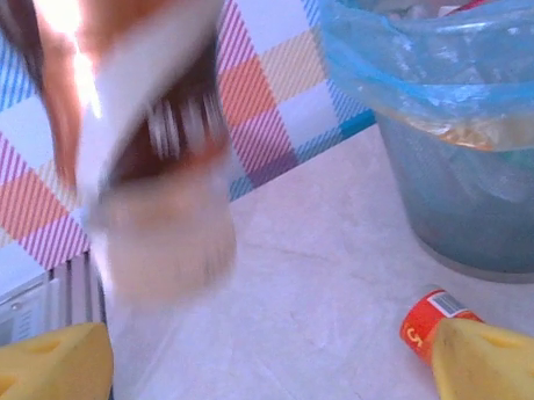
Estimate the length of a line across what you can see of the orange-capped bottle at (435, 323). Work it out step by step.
True size ≈ 5.6 cm
Endpoints: (410, 347), (460, 302)
Apparent size = √((460 − 410)² + (347 − 302)²) = 67 px
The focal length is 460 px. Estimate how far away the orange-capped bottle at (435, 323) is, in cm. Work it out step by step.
Depth = focal length × true size / apparent size = 460 × 5.6 / 67 = 38.4 cm
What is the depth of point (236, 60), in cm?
64.5
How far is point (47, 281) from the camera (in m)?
0.686
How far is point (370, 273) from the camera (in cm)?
49.9
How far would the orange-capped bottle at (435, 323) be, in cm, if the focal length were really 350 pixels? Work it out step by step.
Depth = focal length × true size / apparent size = 350 × 5.6 / 67 = 29.3 cm
